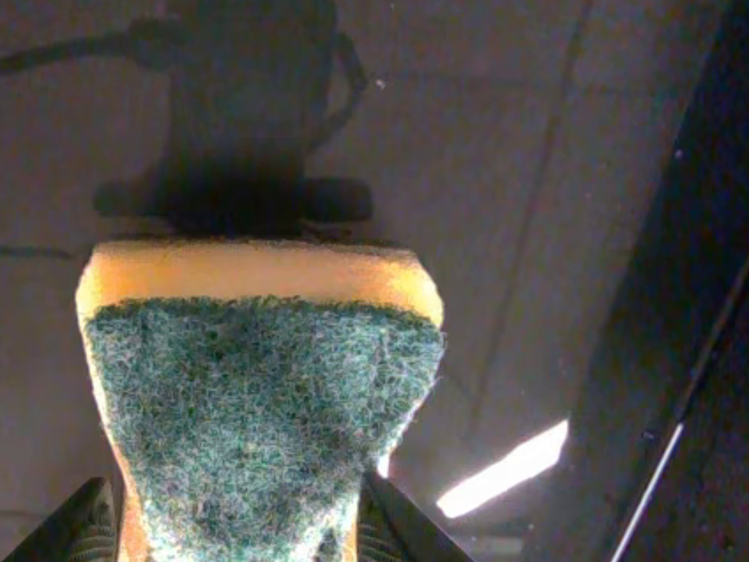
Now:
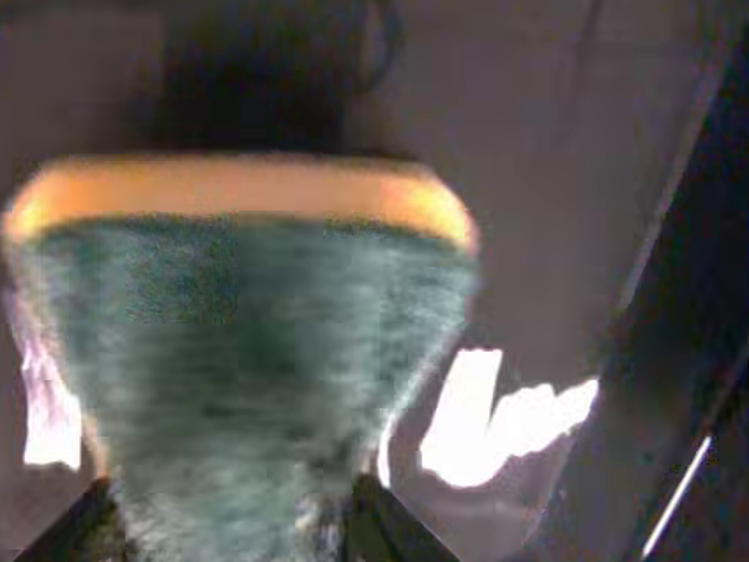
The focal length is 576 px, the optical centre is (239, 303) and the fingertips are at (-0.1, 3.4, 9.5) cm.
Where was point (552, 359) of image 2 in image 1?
[524, 404]
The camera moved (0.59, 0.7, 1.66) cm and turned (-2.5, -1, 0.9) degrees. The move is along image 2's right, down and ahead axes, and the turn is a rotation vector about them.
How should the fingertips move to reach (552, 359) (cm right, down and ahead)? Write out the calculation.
Same point in image 1: (524, 404)
Lens distortion: small
With the camera's turn undone = (524, 404) rotated by (2.5, 1, -0.9) degrees = (536, 374)
Parallax in x = 536 - 552 = -16 px
Pixels from centre = 536 - 239 = 297 px
Depth = (focal length * move right - pixels from centre * move ahead) / parallax = (576 * 0.59 - 297 * 1.66) / (-16) = (339.84 - 493.02) / (-16) = -153.18 / (-16) = 9.6 cm
Right of the camera = (x - centre x) * depth / focal length = (552 - 239) * 9.6 / 576 = 5.2 cm
Down from the camera = (y - centre y) * depth / focal length = (359 - 303) * 9.6 / 576 = 0.9 cm
Offset = (right, down, depth) - fingertips = (5.2, 0.9, 9.6) - (-0.1, 3.4, 9.5) = (5.3, -2.5, 0.1) cm
Would the fingertips close on that exact spot? no
